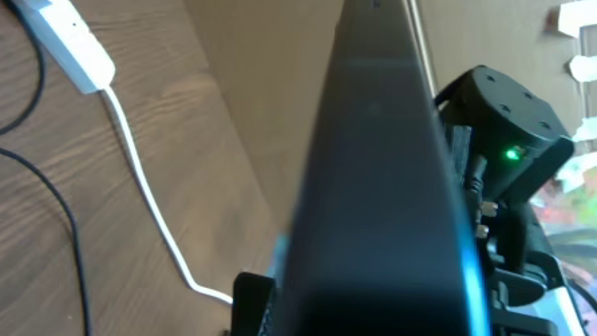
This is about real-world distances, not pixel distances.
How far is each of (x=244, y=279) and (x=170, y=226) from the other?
0.47m

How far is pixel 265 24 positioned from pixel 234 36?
0.07m

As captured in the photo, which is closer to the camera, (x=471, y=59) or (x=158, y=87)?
(x=158, y=87)

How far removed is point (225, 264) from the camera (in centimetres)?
77.2

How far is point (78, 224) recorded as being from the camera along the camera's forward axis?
0.48m

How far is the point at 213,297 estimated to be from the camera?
2.294ft

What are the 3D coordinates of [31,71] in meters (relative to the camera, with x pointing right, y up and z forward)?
(-0.276, 0.100, 0.482)

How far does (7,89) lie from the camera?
446 mm

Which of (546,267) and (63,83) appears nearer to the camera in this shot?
(546,267)

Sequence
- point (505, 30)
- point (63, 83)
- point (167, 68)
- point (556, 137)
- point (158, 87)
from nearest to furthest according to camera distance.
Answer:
point (556, 137), point (63, 83), point (158, 87), point (167, 68), point (505, 30)

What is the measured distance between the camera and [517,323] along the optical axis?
167 millimetres

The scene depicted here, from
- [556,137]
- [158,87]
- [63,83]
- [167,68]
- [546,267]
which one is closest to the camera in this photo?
[556,137]

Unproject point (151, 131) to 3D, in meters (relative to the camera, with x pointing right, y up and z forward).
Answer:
(-0.214, 0.052, 0.666)

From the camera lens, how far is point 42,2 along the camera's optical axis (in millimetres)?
467

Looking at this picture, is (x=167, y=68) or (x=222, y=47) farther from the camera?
(x=222, y=47)

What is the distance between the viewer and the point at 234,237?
83.6 centimetres

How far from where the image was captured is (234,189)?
35.34 inches

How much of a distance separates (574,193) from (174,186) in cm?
89.6

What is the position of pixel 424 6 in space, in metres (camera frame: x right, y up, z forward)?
(0.252, 0.321, 0.857)

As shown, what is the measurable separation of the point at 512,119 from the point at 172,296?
51.9 cm

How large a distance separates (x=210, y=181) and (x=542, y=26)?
724 millimetres

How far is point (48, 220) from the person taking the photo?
0.45 meters

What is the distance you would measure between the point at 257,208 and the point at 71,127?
20.63 inches
